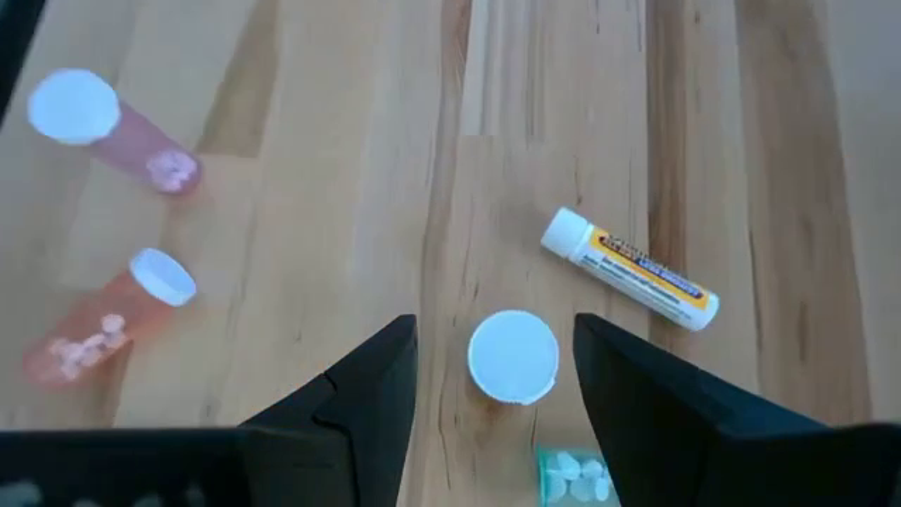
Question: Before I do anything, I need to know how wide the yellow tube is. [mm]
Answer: About 18 millimetres.

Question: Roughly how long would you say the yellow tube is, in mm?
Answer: I'd guess 73 millimetres.

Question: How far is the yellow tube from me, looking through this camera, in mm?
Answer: The camera is 178 millimetres from the yellow tube.

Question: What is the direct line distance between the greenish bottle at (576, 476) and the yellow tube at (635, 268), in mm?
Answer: My estimate is 84 millimetres.

